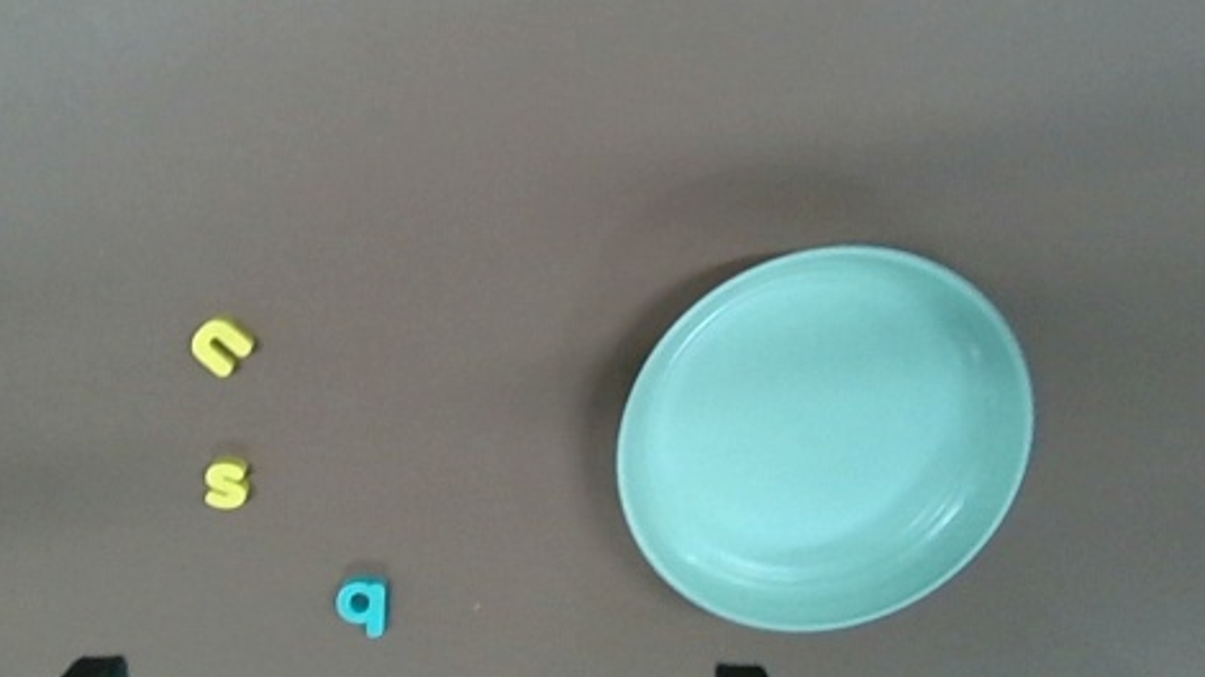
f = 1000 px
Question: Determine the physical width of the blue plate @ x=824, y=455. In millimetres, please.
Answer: About 196 mm across.

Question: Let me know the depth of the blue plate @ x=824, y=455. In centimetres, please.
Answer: Roughly 49.2 cm.

